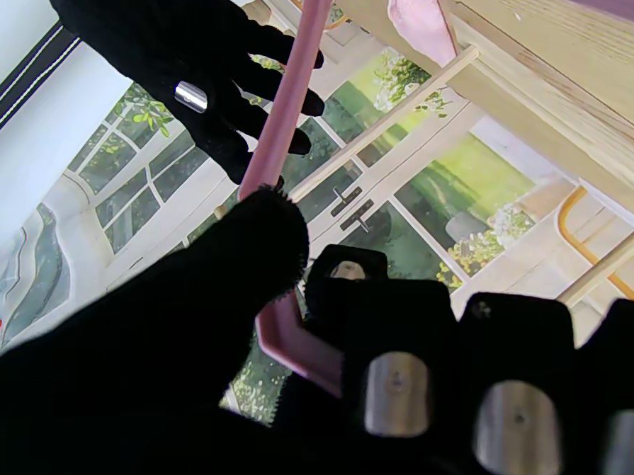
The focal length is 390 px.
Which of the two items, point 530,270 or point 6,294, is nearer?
point 530,270

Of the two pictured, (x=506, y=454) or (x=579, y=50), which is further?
(x=579, y=50)

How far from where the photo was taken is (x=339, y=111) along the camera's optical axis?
0.773 m

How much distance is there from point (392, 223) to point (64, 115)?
2.985 ft

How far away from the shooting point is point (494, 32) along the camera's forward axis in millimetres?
339

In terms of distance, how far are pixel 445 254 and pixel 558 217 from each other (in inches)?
6.64

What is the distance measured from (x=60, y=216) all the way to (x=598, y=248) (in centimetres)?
118.9

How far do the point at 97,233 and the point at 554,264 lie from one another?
96.6 centimetres

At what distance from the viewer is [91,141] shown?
114.0 cm

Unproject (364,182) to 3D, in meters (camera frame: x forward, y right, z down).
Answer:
(0.692, 0.088, -0.098)

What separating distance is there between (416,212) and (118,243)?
2.233 feet

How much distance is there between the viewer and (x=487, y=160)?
1.950 ft

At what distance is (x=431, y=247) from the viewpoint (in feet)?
1.888

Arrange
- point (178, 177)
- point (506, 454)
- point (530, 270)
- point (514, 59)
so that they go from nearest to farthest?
point (506, 454) < point (514, 59) < point (530, 270) < point (178, 177)

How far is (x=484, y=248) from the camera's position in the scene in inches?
21.10

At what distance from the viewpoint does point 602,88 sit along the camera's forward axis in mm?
266

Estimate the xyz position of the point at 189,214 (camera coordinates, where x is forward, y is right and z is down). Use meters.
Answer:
(0.874, -0.263, -0.048)

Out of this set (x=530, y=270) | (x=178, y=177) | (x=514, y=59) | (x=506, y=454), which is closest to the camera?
(x=506, y=454)

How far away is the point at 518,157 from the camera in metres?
0.571

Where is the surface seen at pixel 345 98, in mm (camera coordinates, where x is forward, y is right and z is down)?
(778, 60, -279)

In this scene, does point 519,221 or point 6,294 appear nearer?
point 519,221

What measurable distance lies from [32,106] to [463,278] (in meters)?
1.081

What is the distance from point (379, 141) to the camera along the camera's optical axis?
715mm
